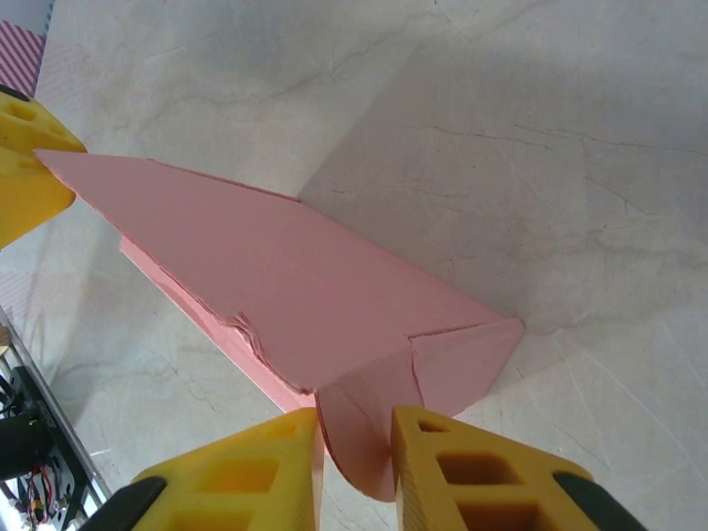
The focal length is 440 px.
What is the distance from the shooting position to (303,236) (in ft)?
0.593

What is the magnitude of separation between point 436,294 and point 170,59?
0.323 m

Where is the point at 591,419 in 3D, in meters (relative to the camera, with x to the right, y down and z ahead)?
(0.098, 0.062, 0.173)

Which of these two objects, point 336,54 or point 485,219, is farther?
point 336,54

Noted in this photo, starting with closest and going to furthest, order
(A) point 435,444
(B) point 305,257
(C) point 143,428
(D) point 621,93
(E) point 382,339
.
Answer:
(A) point 435,444 → (E) point 382,339 → (B) point 305,257 → (D) point 621,93 → (C) point 143,428

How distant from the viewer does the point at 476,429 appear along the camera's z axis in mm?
77

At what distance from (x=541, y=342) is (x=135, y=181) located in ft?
0.577

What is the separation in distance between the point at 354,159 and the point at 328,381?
0.607 feet

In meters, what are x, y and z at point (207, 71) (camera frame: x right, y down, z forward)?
(-0.109, -0.151, 0.334)

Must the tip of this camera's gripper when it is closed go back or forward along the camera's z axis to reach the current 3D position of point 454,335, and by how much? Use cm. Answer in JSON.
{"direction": "forward", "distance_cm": 4.1}

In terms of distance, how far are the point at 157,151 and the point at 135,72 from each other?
9.2 cm

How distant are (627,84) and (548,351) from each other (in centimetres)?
11.2

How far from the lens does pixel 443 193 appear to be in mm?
216

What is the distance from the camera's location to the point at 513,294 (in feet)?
0.635

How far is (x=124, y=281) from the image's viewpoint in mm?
392

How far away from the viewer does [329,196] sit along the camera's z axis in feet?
0.845

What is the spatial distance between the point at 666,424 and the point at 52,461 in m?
0.531

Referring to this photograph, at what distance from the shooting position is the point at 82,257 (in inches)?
17.48

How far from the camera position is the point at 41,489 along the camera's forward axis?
1.472 ft

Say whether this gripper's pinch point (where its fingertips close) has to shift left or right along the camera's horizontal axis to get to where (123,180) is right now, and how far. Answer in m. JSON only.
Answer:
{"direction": "left", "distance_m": 0.083}

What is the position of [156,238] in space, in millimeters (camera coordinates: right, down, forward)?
(-53, -8, 119)

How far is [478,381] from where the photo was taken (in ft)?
0.554

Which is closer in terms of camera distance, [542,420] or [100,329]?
[542,420]

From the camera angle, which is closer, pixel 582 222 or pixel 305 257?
pixel 305 257

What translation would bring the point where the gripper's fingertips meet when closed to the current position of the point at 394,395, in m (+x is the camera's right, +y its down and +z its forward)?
(0.009, -0.005, 0.008)

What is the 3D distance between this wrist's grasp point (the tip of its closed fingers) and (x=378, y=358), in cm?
1.6

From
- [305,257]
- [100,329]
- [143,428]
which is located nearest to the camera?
[305,257]
